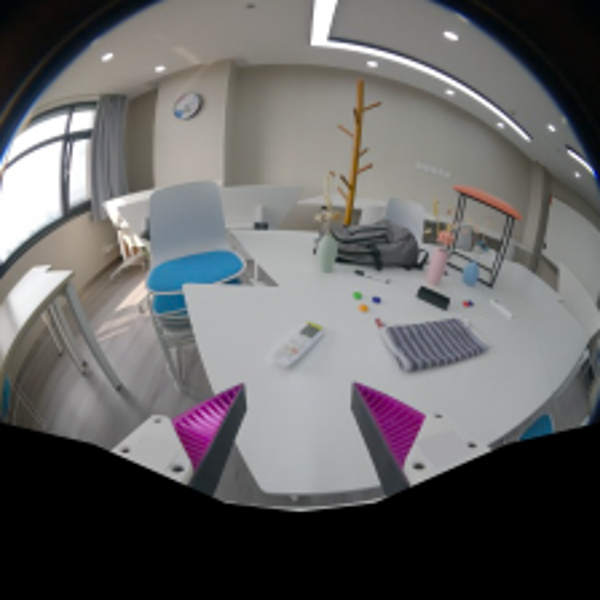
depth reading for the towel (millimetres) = 563
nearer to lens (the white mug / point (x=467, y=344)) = can't see any white mug
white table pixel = (x=282, y=362)
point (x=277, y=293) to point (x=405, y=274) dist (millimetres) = 581
